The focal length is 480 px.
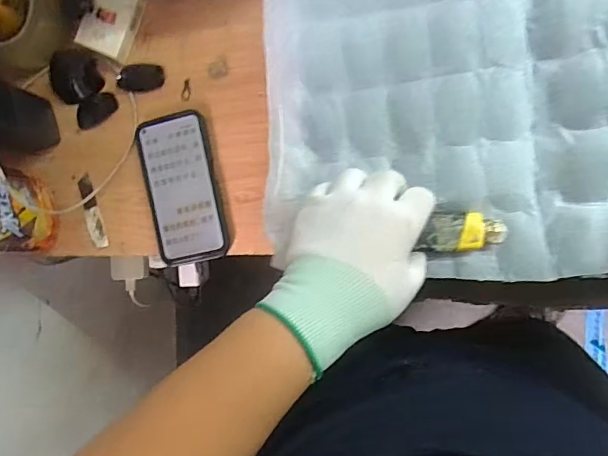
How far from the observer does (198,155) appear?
20.74 inches

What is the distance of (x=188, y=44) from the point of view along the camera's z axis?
548 mm

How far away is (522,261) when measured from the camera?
1.327 ft

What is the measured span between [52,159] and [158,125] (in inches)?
5.58

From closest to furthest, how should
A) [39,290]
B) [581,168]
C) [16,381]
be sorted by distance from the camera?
[581,168] → [16,381] → [39,290]

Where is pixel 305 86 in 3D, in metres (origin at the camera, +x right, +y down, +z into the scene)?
(0.000, -0.119, 0.414)

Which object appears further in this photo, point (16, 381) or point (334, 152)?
point (16, 381)

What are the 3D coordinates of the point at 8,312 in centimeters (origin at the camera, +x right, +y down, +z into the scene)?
(-40.0, 11.5, 61.0)

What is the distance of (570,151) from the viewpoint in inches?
15.80

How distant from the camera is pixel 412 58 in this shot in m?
0.409

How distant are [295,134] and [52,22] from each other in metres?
0.330

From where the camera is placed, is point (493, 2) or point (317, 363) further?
point (493, 2)

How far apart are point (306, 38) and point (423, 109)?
0.113 metres

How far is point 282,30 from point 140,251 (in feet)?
0.994

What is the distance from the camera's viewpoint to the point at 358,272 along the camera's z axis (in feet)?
0.999

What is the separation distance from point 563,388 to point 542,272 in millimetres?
168

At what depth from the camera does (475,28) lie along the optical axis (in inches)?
15.71

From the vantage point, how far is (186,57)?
545 mm

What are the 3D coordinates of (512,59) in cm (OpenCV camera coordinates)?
(16.3, -13.2, 40.3)

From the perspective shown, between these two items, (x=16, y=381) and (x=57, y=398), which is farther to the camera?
(x=57, y=398)

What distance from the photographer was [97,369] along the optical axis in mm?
811

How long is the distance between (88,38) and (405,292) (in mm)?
449

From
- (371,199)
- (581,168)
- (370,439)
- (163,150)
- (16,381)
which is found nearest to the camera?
(370,439)
